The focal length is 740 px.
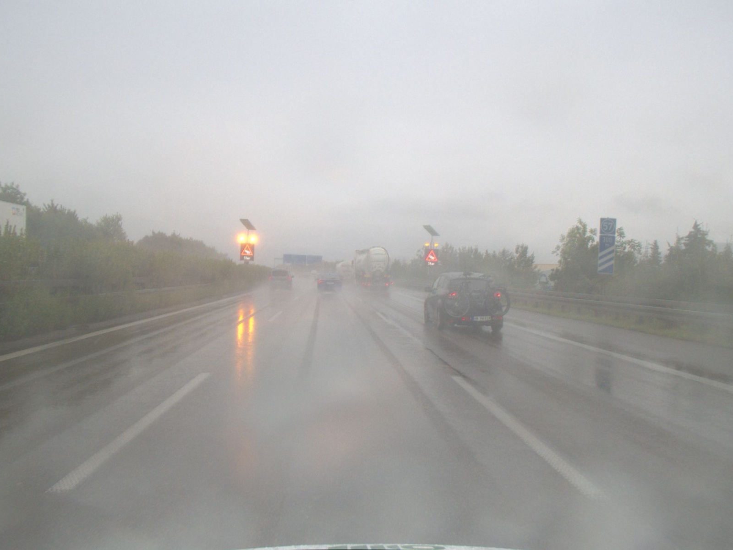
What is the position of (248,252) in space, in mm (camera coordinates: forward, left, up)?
(76238, 12165, 2242)

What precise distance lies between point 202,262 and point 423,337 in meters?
22.9

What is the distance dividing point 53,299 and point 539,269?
20.2 m

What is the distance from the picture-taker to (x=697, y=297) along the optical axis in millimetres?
29029

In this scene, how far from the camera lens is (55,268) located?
19.8m

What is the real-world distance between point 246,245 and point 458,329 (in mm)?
58920

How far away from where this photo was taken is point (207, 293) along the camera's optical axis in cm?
3909

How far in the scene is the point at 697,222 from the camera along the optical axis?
95.7 ft

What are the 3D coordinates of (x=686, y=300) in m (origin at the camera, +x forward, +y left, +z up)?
(29.25, -12.50, -0.94)

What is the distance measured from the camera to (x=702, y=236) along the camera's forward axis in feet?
96.8

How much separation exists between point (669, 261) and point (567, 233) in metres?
4.05

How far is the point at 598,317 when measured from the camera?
30385 millimetres

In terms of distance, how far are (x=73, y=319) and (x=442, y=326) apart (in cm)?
943

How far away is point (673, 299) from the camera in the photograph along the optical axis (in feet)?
100

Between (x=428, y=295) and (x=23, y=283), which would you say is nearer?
(x=23, y=283)

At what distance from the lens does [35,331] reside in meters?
15.7

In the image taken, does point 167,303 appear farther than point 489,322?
Yes

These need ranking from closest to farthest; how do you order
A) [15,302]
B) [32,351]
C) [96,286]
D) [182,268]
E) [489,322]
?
[32,351], [15,302], [489,322], [96,286], [182,268]

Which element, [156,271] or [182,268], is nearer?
[156,271]

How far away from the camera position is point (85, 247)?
67.6 ft

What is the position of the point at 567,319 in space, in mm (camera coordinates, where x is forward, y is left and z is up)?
(30675, -8269, -1744)

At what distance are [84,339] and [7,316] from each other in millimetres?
1847

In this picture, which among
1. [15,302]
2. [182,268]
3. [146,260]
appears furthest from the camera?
[182,268]
